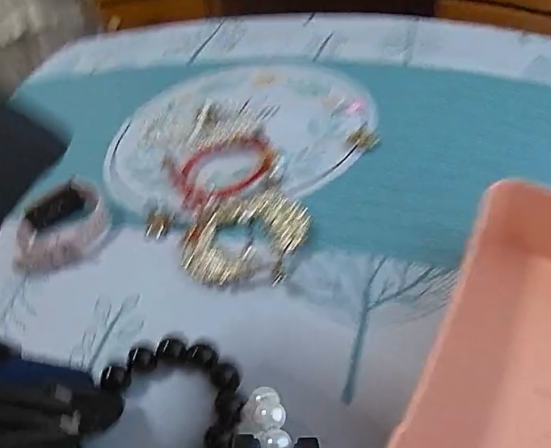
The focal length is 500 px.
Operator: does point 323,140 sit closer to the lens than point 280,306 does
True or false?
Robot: False.
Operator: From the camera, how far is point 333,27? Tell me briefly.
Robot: Roughly 48.8 cm from the viewpoint.
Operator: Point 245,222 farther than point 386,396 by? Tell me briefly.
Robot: Point 245,222 is farther by 9.1 cm.
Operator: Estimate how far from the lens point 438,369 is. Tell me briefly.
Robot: 19.8 cm from the camera.
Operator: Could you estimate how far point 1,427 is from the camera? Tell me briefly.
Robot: 11.2 cm from the camera.
